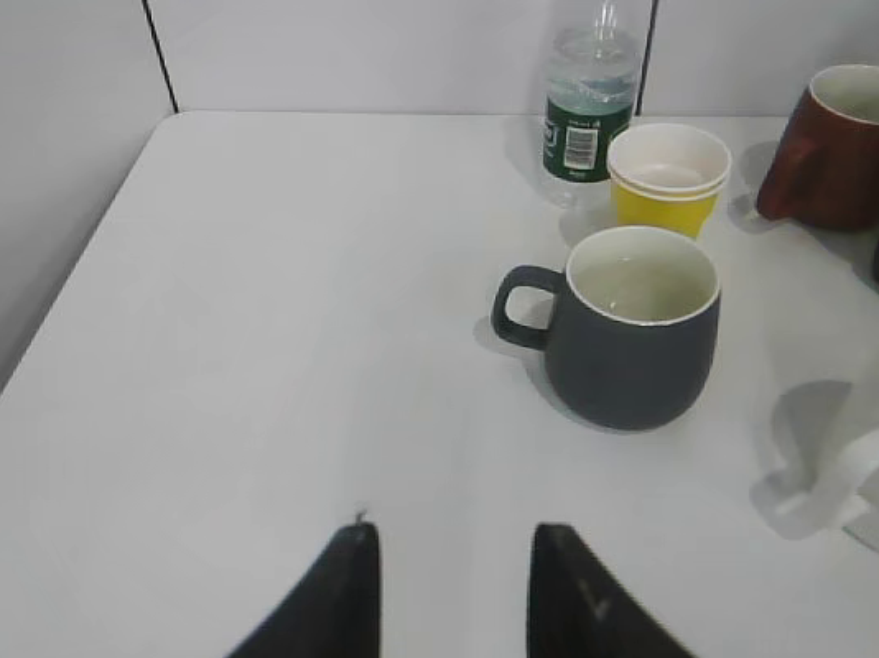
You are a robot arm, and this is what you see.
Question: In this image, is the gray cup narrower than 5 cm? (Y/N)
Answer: N

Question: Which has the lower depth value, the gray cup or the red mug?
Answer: the gray cup

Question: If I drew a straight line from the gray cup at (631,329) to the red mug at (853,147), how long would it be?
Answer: ~24.6 cm

